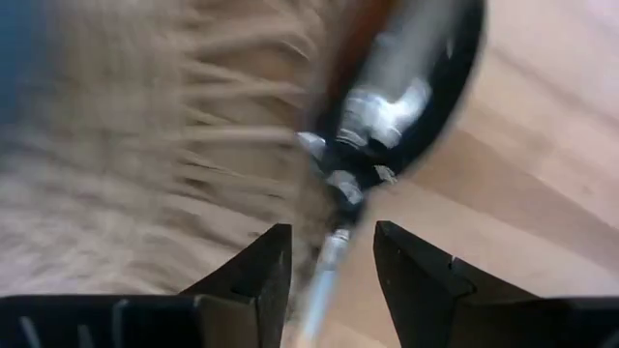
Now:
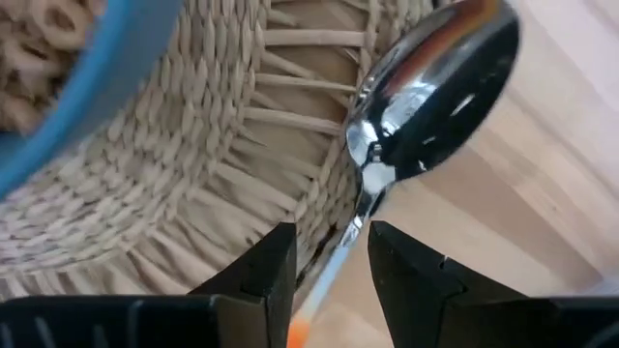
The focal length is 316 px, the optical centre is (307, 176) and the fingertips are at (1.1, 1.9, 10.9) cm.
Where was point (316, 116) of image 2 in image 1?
[267, 123]
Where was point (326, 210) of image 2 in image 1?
[303, 229]
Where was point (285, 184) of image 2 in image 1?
[251, 207]
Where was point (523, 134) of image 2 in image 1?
[529, 105]
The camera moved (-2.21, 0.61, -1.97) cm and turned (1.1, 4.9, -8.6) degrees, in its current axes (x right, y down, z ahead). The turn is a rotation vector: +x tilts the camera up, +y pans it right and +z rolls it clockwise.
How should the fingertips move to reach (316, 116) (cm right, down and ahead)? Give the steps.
In image 1: (267, 123)
Lens distortion: small
Without the rotation = (267, 123) rotated by (-1.1, -4.9, 8.6) degrees = (248, 121)
Parallax in x = 248 − 316 = -68 px
Pixels from centre = 248 − 307 = -59 px
Depth = (focal length × move right − pixels from centre × move ahead) ÷ parallax = (316 × (-2.21) − (-59) × (-1.97)) ÷ (-68) = (-698.36 − 116.23) ÷ (-68) = -814.59 ÷ (-68) = 12.0 cm
Right of the camera = (x − centre x) × depth ÷ focal length = (316 − 307) × 12.0 ÷ 316 = 0.3 cm
Down from the camera = (y − centre y) × depth ÷ focal length = (116 − 176) × 12.0 ÷ 316 = -2.3 cm
Offset = (right, down, depth) − fingertips = (0.3, -2.3, 12.0) − (1.1, 1.9, 10.9) = (-0.8, -4.2, 1.1) cm
Is that point where the fingertips would close? no
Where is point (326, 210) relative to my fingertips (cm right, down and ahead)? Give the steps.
In image 1: (303, 229)
Lens distortion: small
Without the rotation = (303, 229) rotated by (-1.1, -4.9, 8.6) degrees = (267, 232)
Parallax in x = 267 − 326 = -59 px
Pixels from centre = 267 − 307 = -40 px
Depth = (focal length × move right − pixels from centre × move ahead) ÷ parallax = (316 × (-2.21) − (-40) × (-1.97)) ÷ (-59) = (-698.36 − 78.8) ÷ (-59) = -777.16 ÷ (-59) = 13.2 cm
Right of the camera = (x − centre x) × depth ÷ focal length = (326 − 307) × 13.2 ÷ 316 = 0.8 cm
Down from the camera = (y − centre y) × depth ÷ focal length = (210 − 176) × 13.2 ÷ 316 = 1.4 cm
Offset = (right, down, depth) − fingertips = (0.8, 1.4, 13.2) − (1.1, 1.9, 10.9) = (-0.3, -0.5, 2.3) cm
Is that point where the fingertips would close? no
